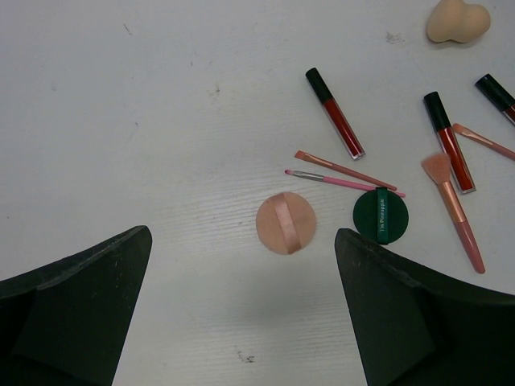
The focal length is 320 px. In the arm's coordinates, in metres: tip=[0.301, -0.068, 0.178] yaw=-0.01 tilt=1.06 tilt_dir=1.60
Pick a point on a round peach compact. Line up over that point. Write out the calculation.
Round peach compact: at (286, 223)
Going straight down, the gripper lands at: (261, 244)
Error right in the picture ≈ 0.024 m
Error up in the picture ≈ 0.020 m
Picture right, in the arm's axes = (cos(yaw), sin(yaw)) = (cos(-0.01), sin(-0.01)) = (1.000, -0.010)
Picture up, in the arm's axes = (-sin(yaw), cos(yaw)) = (0.010, 1.000)
Move = error right × picture right + error up × picture up = 0.024 × (1.000, -0.010) + 0.020 × (0.010, 1.000) = (0.024, 0.020) m
Goal = tip + move = (0.301, -0.068) + (0.024, 0.020) = (0.325, -0.048) m
Distance to move = √(0.024² + 0.020²) = 0.031 m
Lined up already (within 0.02 m)? 0.031 ≥ 0.02, so no
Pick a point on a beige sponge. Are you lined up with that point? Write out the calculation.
Beige sponge: at (458, 19)
Going straight down, the gripper lands at: (261, 244)
Error right in the picture ≈ 0.187 m
Error up in the picture ≈ 0.206 m
Picture right, in the arm's axes = (cos(yaw), sin(yaw)) = (cos(-0.01), sin(-0.01)) = (1.000, -0.010)
Picture up, in the arm's axes = (-sin(yaw), cos(yaw)) = (0.010, 1.000)
Move = error right × picture right + error up × picture up = 0.187 × (1.000, -0.010) + 0.206 × (0.010, 1.000) = (0.189, 0.204) m
Goal = tip + move = (0.301, -0.068) + (0.189, 0.204) = (0.490, 0.136) m
Distance to move = √(0.189² + 0.204²) = 0.278 m
Lined up (within 0.02 m)? 0.278 ≥ 0.02, so no
